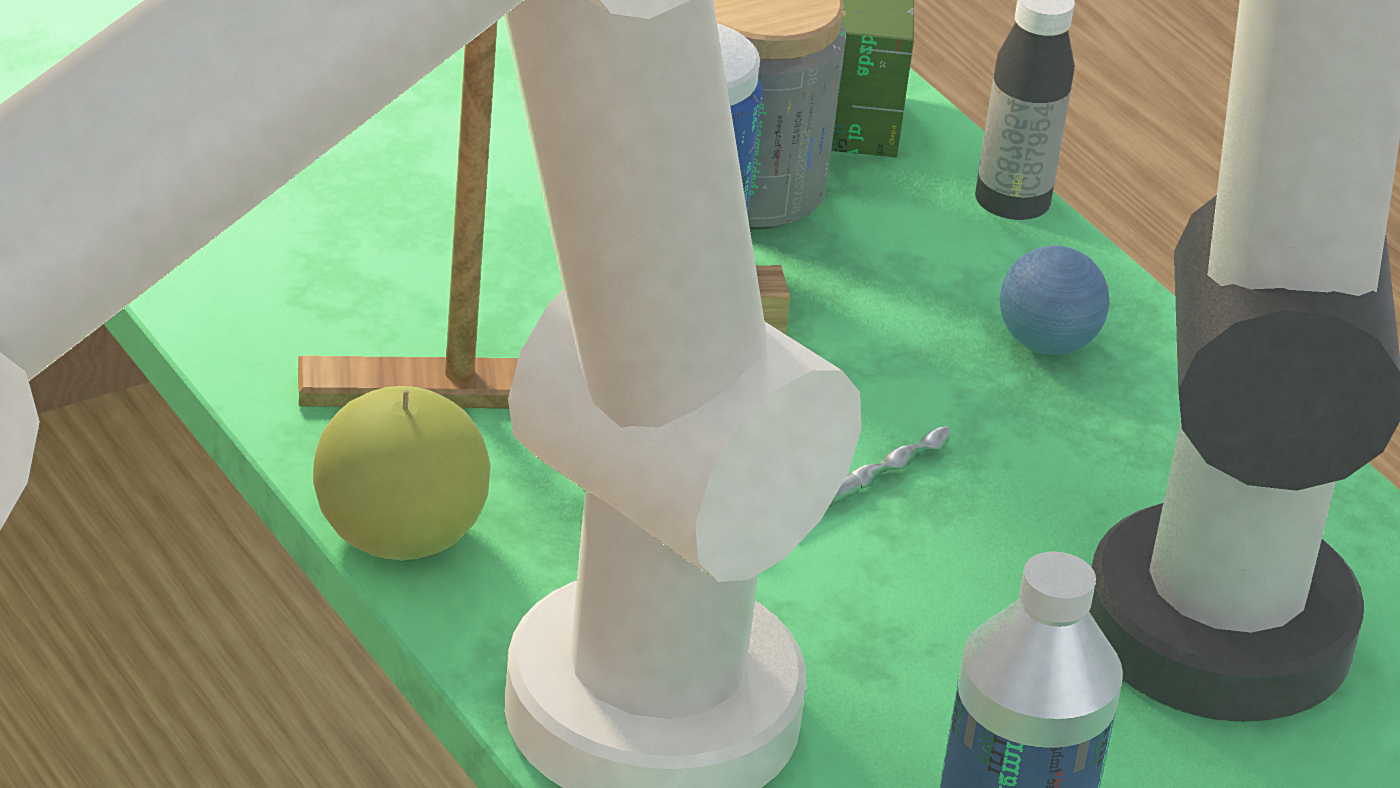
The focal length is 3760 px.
distance from the surface at (762,535) to the surface at (1027,86) is roughly 0.5 metres
distance from the surface at (879,116) to the ball located at (1054,300) is roughly 0.2 metres
distance from the bottle located at (1027,112) to the surface at (573,395) is roughly 0.5 metres
distance from the surface at (414,320) to the surface at (1309,410) is roughly 0.5 metres
The z-distance from the camera to the surface at (879,116) is 2.1 metres.
From the viewpoint of this photo, the ball located at (1054,300) is 1.9 metres away.
The surface at (762,535) lies at roughly 1.6 metres from the camera.
Of the surface at (414,320) and the surface at (1309,410), the one farther from the camera is the surface at (414,320).
